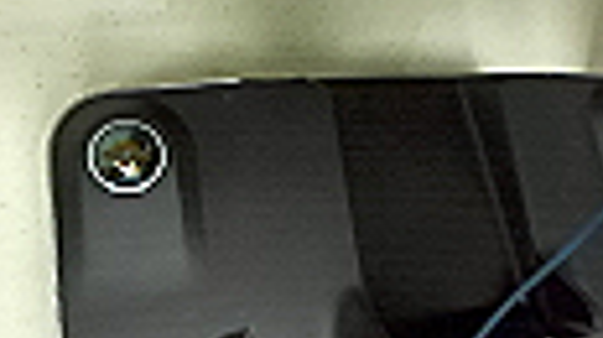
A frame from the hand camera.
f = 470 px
the point at (x=246, y=132) vs the point at (x=569, y=33) nearer:
The point at (x=246, y=132)
the point at (x=127, y=70) depth estimate:
63.9 centimetres
3D dist the point at (x=288, y=293) to the point at (x=220, y=278):
5.4 centimetres
the point at (x=288, y=293) camera depth:
37.6 centimetres
